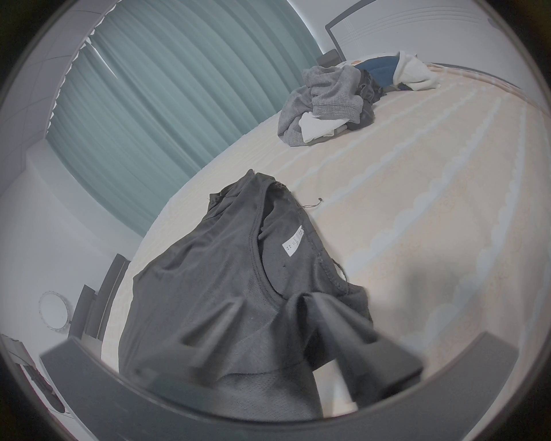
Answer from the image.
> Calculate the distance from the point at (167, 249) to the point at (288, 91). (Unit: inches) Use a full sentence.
The straight-line distance between the point at (167, 249) and the point at (288, 91) is 61.0 inches.
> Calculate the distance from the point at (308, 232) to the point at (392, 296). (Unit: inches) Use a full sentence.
The vector from the point at (308, 232) to the point at (392, 296) has a length of 3.7 inches.
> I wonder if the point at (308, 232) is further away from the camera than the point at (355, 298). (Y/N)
Y
